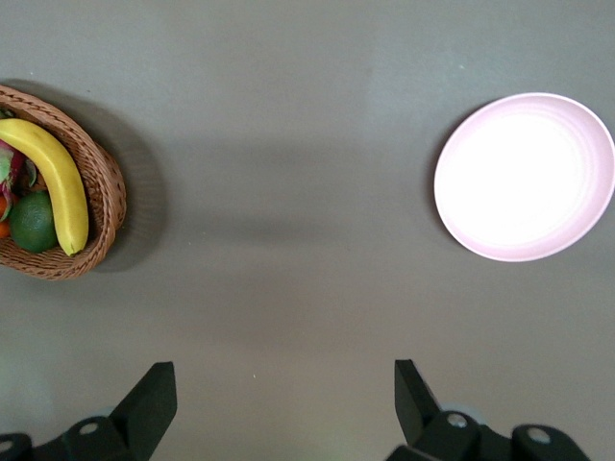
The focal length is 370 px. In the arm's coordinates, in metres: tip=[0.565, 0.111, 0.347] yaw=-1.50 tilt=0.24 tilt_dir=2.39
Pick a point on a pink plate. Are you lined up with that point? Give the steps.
Pink plate: pixel (524, 182)
Going straight down, the gripper lands at: (344, 205)
Offset right in the image ≈ 0.218 m
Offset up in the image ≈ 0.034 m
Image right, in the arm's axes = (cos(yaw), sin(yaw)) = (cos(-1.50), sin(-1.50)) = (0.071, -0.997)
Image up, in the arm's axes = (-sin(yaw), cos(yaw)) = (0.997, 0.071)
Move = offset right · image right + offset up · image up = 0.218 · (0.071, -0.997) + 0.034 · (0.997, 0.071) = (0.049, -0.215) m
Goal = tip + move = (0.565, 0.111) + (0.049, -0.215) = (0.614, -0.104) m
Distance to move = √(0.049² + (-0.215)²) = 0.221 m
Lined up (within 0.02 m)? 0.221 ≥ 0.02, so no
